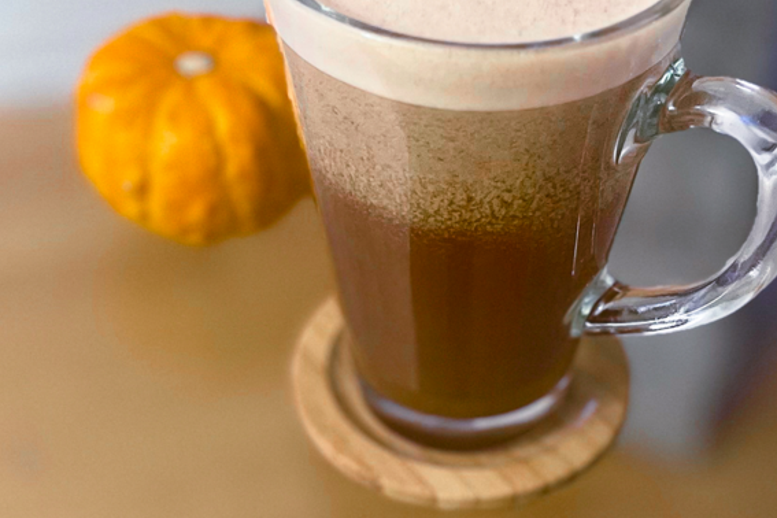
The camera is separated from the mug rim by 30.6 centimeters.
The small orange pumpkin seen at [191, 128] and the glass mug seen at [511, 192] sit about 11.7 centimeters from each other.
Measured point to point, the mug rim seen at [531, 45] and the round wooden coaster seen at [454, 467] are 12.2 centimeters apart.
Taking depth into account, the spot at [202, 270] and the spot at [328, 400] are 6.3 centimeters apart.
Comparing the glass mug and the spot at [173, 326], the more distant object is the spot at [173, 326].
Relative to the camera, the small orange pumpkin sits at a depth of 41.8 centimeters.
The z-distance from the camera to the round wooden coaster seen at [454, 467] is 37.9 centimeters.
